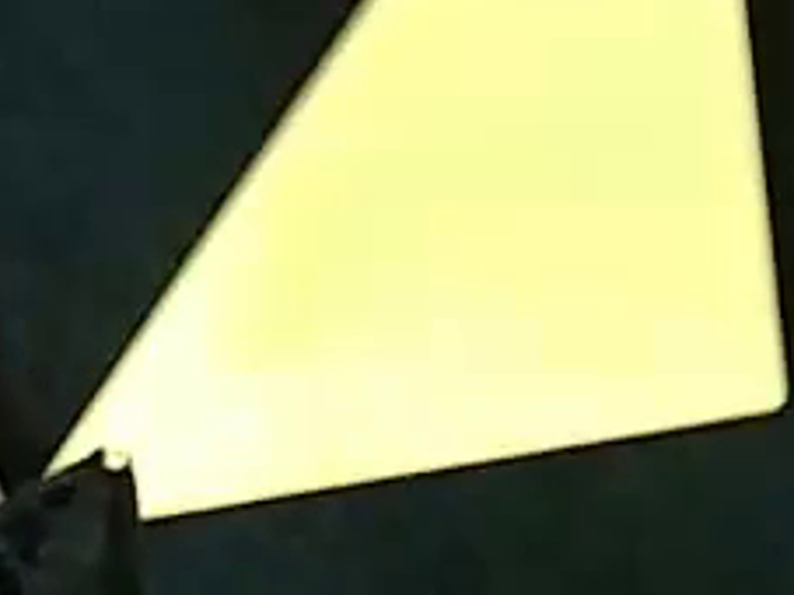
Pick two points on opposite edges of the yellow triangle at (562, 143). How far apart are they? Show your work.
True span: about 4.4 cm
Opposite edges: (362, 6), (777, 290)
Apparent span = sqrt((777 - 362)^2 + (290 - 6)^2) = 503 px
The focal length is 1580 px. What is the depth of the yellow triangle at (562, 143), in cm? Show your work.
Distance = focal length * true span / apparent span = 1580 * 4.4 / 503 = 13.8 cm
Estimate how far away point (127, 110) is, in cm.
14.2
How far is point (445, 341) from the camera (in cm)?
14.1
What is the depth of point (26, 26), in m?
0.140
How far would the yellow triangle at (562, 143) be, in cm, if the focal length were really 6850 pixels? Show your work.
Distance = focal length * true span / apparent span = 6850 * 4.4 / 503 = 59.9 cm
